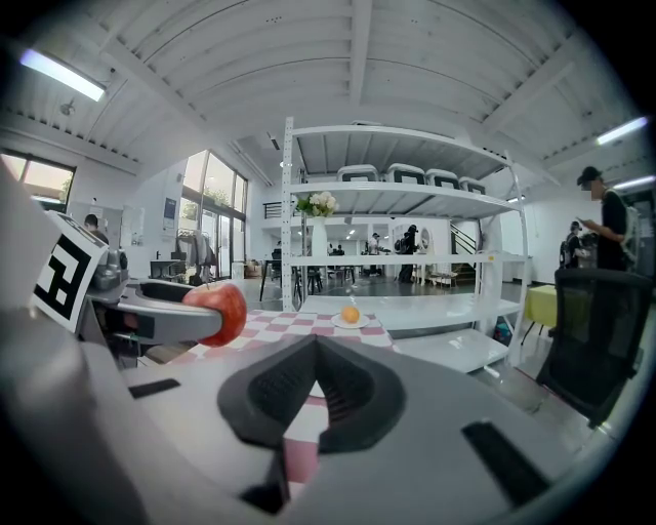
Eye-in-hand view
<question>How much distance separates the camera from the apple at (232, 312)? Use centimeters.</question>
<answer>about 15 centimeters</answer>
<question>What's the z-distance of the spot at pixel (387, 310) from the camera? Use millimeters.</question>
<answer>about 1013 millimeters</answer>
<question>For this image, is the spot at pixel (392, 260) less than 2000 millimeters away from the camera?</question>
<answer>yes</answer>
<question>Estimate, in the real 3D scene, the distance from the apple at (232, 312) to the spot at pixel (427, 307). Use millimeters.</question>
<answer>about 1289 millimeters</answer>
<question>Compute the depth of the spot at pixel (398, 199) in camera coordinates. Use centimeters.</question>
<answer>about 100 centimeters</answer>
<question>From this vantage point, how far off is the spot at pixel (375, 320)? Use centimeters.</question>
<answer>about 60 centimeters</answer>
